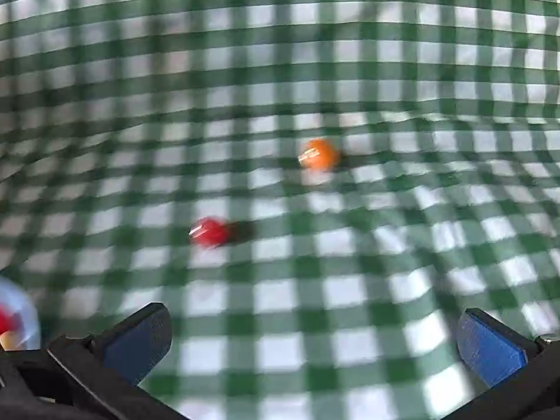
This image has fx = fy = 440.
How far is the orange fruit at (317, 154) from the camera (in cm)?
52.8
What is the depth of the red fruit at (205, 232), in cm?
42.9
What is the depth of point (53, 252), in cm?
39.3
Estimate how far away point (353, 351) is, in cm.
32.8
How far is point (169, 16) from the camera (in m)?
0.544
